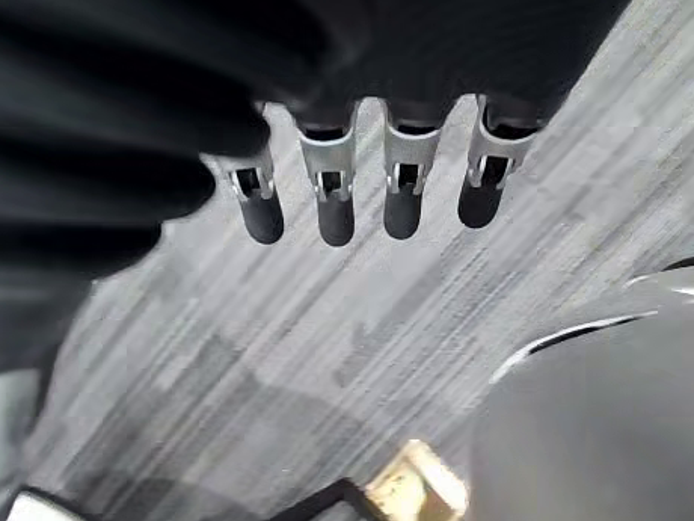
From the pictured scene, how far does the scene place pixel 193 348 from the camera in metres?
0.791

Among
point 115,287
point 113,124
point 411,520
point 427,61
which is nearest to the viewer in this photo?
point 113,124

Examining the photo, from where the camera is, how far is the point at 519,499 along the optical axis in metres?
0.125

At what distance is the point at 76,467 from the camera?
0.825 metres

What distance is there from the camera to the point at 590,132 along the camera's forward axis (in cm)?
65.1

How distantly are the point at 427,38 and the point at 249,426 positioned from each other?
73.1cm

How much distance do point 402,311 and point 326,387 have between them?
0.545ft

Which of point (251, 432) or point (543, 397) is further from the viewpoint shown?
point (251, 432)

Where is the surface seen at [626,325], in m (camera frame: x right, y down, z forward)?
(0.094, 0.022, 0.155)

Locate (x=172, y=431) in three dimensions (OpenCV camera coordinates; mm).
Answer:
(-310, 302, 770)

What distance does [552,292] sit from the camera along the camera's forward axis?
613mm

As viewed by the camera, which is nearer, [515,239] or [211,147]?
[211,147]

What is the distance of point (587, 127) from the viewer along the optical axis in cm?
65.5

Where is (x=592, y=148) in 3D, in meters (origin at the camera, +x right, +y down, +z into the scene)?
(0.329, -0.147, 0.646)

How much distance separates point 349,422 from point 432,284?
0.793ft

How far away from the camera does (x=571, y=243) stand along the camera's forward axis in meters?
0.622

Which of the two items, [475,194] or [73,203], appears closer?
[73,203]

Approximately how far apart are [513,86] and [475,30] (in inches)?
0.55

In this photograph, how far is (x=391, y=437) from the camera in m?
0.644

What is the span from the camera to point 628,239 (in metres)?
0.599

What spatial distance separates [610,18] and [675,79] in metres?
0.706

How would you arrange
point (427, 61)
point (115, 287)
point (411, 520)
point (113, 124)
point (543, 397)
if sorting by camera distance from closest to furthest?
point (113, 124) < point (427, 61) < point (543, 397) < point (411, 520) < point (115, 287)

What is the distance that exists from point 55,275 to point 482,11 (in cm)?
7.9
